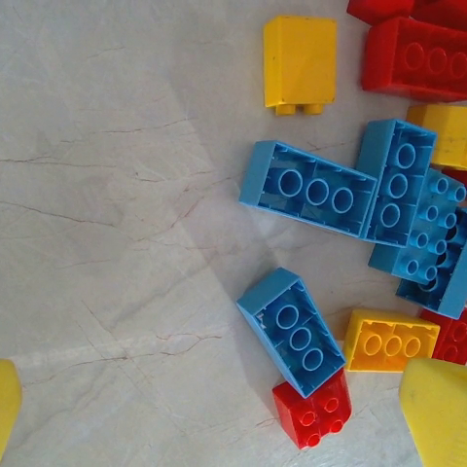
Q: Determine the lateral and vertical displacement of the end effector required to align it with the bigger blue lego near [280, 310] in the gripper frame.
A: To line the gripper up with the bigger blue lego near [280, 310] in its own frame, it should move 3.6 cm to the right and 4.5 cm down.
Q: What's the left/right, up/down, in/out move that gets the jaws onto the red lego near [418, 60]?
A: Go 10.7 cm to the right, 6.8 cm up and 14.3 cm forward.
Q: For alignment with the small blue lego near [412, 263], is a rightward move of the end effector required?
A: yes
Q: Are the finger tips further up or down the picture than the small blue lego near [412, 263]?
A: In the picture, the finger tips appear further down.
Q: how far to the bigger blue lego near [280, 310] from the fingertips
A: 10.4 cm.
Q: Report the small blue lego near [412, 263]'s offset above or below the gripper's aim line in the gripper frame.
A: The up/down move of the end effector in its own frame that lines it up with the small blue lego near [412, 263] is 3.7 cm down.
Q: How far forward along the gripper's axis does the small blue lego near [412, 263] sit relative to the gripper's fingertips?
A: Roughly 12.0 cm.
